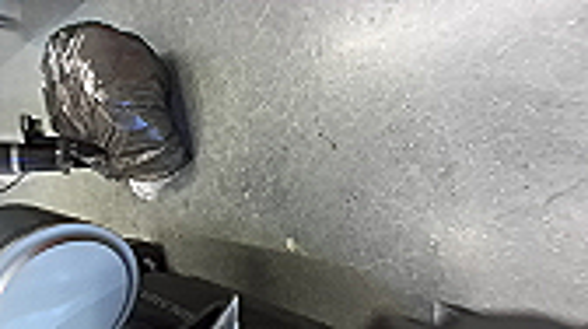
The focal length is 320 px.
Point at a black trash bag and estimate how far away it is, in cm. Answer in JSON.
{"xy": [106, 78], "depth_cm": 53.3}
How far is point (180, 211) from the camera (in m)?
0.659
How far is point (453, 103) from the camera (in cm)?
35.1
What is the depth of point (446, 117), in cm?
35.6
